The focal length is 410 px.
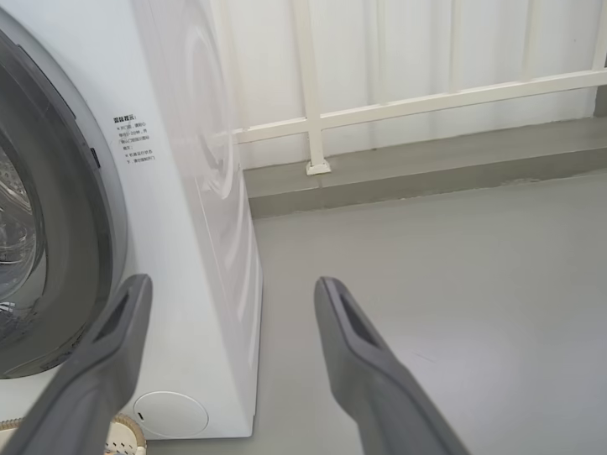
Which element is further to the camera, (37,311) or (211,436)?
(211,436)

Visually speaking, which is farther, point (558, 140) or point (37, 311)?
point (558, 140)

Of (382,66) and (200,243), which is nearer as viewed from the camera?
(200,243)

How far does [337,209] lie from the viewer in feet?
4.050

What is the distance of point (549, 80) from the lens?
1.190m

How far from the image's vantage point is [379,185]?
121.9 cm

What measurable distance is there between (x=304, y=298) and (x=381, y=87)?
66.4cm

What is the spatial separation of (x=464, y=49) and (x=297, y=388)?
98.0 cm

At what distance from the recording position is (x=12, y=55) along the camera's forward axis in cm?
27.8

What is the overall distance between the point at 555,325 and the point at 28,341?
2.569ft

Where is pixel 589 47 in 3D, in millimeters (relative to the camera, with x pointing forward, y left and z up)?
(1184, -716, 458)

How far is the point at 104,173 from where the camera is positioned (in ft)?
1.129

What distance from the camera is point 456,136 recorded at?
4.480 feet

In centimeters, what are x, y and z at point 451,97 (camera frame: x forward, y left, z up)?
(121.2, -38.7, 34.9)

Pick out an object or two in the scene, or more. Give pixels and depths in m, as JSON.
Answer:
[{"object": "machine", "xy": [188, 212], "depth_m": 0.400}, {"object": "white railing", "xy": [440, 101], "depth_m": 1.217}, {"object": "raised kerb", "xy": [481, 161], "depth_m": 1.206}]

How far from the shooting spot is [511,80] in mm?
1227

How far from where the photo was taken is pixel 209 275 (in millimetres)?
447

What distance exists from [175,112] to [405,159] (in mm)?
995
